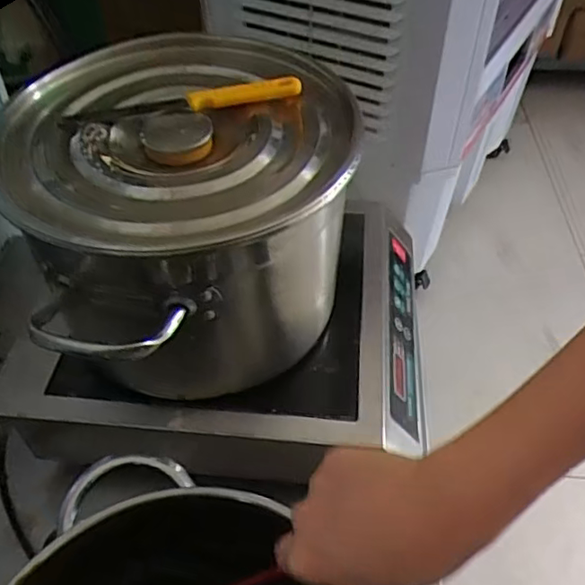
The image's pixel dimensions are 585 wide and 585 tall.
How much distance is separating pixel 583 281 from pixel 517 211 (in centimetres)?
24.2

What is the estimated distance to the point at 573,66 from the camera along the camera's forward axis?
1856mm

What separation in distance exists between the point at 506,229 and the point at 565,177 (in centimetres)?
38.7

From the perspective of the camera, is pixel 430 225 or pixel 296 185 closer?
pixel 296 185

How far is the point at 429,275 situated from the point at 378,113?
1.458 feet

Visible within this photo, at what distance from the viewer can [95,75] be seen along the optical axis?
56.2 centimetres

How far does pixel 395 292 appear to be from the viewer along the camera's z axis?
0.70m

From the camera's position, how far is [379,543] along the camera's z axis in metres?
0.31

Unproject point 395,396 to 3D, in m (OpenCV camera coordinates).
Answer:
(0.103, 0.104, 0.607)

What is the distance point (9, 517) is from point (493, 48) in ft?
3.46

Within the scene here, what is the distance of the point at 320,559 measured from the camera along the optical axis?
0.31m

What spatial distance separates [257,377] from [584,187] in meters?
1.44

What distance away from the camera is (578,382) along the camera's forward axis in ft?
1.03

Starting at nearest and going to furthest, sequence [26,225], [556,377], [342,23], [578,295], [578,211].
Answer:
[556,377] → [26,225] → [342,23] → [578,295] → [578,211]

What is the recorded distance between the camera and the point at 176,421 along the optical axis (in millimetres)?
566

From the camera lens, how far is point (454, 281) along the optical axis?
1348 millimetres

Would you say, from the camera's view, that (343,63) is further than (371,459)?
Yes

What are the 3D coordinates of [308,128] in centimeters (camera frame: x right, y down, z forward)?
(1.5, -15.2, 56.3)

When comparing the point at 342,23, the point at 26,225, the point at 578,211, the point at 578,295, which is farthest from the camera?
the point at 578,211

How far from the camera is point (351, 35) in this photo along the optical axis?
96.0 centimetres

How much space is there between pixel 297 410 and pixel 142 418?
14.7 centimetres

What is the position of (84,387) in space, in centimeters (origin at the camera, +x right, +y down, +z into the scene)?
(-20.1, 9.2, 58.6)

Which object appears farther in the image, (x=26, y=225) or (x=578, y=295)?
(x=578, y=295)
